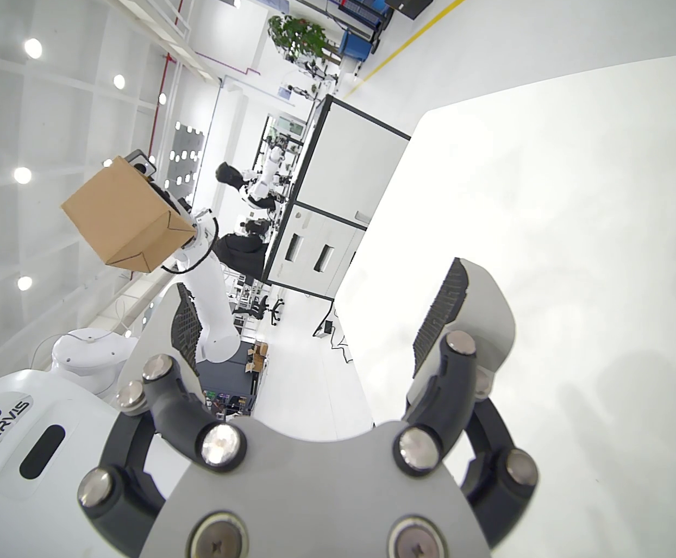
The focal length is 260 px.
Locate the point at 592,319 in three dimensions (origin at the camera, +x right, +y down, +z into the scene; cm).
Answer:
(23.3, 3.7, 23.5)

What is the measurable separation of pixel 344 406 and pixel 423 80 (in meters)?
2.83

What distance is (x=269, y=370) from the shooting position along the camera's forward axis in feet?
13.98

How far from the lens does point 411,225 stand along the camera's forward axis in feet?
1.84

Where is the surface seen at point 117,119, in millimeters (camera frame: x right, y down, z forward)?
(-3476, -2511, 3649)

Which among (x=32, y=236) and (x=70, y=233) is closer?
(x=32, y=236)

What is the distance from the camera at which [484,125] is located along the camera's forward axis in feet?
1.43

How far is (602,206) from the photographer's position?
0.25 metres

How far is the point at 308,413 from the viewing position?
240.1 cm

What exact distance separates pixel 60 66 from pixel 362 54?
431.9 cm

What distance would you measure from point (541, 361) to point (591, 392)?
51 mm

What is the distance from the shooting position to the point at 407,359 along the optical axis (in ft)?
1.49

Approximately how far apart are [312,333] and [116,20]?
488.0 cm

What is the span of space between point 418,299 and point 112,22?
17.160 feet

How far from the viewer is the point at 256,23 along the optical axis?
433.4 cm

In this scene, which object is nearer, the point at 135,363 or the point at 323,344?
the point at 135,363

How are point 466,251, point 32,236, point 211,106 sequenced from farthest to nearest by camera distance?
point 211,106 > point 32,236 > point 466,251

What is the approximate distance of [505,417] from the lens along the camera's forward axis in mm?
281

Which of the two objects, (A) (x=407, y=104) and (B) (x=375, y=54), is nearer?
(A) (x=407, y=104)

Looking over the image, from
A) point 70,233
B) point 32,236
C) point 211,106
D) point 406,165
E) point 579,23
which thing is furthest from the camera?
point 211,106

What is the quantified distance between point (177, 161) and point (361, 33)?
13.891 ft

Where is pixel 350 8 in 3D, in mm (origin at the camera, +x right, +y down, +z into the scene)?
(188, -4003, 3493)

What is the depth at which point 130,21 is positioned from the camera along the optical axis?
3.06m
